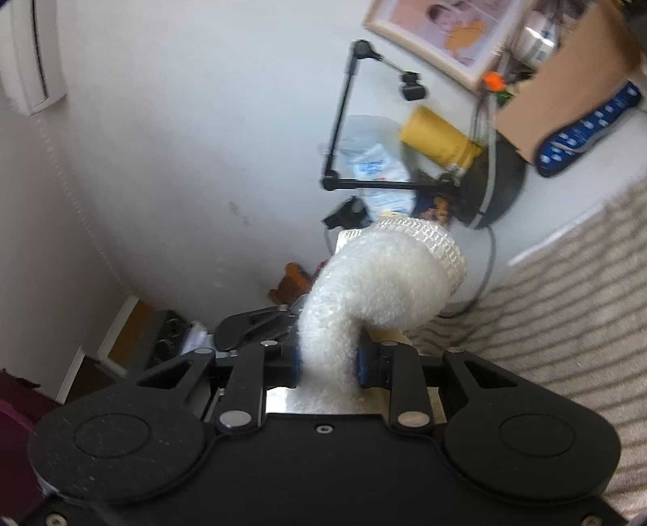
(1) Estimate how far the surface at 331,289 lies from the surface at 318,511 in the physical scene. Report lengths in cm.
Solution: Approx. 8.2 cm
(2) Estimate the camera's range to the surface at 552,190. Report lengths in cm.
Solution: Approx. 28.5 cm
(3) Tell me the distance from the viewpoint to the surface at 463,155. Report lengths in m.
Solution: Approx. 0.474 m
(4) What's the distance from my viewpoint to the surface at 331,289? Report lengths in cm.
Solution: Approx. 11.2 cm
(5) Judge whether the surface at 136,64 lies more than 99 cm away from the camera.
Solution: No
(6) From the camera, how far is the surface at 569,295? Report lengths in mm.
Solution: Approx. 207 mm
